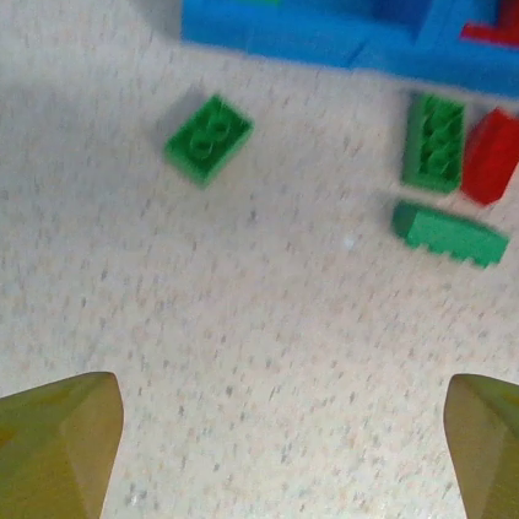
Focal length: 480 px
Query: Of the two ends of the x-interval covering the green lego @ (x=216, y=131) and the green brick @ (x=437, y=135), which, left or right, is set by the green lego @ (x=216, y=131)?
1: right
2: left
Result: 2
Query: To decrease the gap between the green lego @ (x=216, y=131) and the green brick @ (x=437, y=135) by moving only the green lego @ (x=216, y=131), do I sweep it right or left in the image?
1: right
2: left
Result: 1
